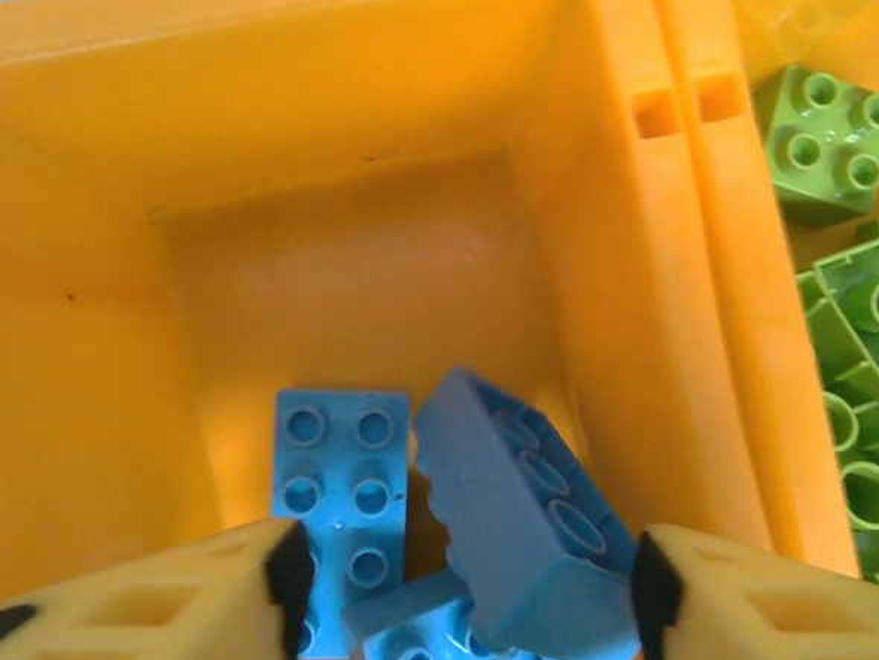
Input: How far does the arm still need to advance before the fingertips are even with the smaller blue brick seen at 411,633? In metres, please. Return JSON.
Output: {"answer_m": 0.010}
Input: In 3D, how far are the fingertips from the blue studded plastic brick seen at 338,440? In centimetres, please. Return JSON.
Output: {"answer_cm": 5.4}
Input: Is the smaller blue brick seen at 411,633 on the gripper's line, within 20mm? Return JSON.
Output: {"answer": false}
